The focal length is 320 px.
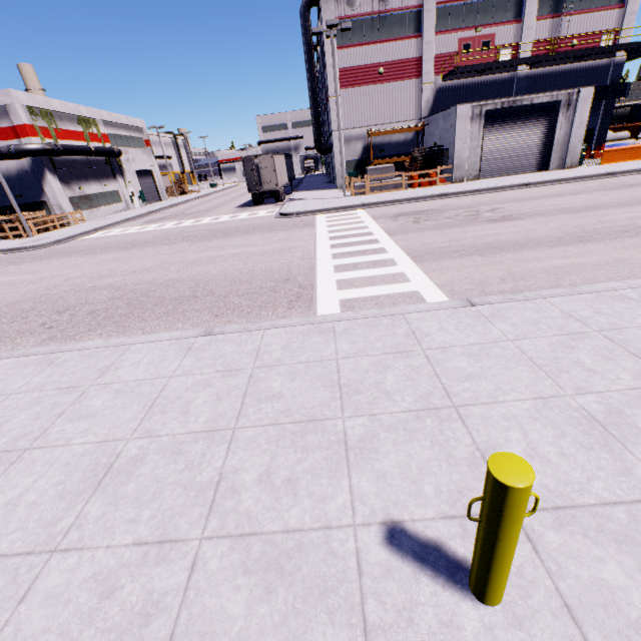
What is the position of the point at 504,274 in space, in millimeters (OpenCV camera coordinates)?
(4449, -1103, 7758)

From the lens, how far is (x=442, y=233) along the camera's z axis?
11992 millimetres

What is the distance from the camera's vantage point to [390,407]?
12.6ft

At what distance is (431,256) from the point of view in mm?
9680

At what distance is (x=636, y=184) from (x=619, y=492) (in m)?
20.8

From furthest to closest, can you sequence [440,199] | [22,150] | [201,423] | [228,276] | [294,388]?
[22,150]
[440,199]
[228,276]
[294,388]
[201,423]

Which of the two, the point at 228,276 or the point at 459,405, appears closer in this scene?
the point at 459,405

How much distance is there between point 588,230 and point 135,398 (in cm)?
1305

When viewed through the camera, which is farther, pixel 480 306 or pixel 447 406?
pixel 480 306

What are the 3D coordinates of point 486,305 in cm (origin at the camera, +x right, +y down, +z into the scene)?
(303, -27, 586)

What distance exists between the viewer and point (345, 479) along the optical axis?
3.06 meters

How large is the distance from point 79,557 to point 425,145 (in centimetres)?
3365

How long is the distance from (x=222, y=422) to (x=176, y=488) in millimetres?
901

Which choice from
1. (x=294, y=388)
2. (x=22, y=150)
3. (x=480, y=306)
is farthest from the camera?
(x=22, y=150)

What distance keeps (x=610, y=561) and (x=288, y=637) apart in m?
2.27

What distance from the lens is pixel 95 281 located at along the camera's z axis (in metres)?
11.7

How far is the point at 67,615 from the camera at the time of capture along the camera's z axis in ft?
7.67

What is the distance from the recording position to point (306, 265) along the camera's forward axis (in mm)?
10375

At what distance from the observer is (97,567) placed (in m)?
2.61

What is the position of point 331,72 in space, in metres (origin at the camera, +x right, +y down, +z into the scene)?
(0.88, -20.86, 26.97)

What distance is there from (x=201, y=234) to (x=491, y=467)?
753 inches

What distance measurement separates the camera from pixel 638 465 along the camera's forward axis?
284 cm

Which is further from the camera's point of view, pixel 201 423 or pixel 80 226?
pixel 80 226
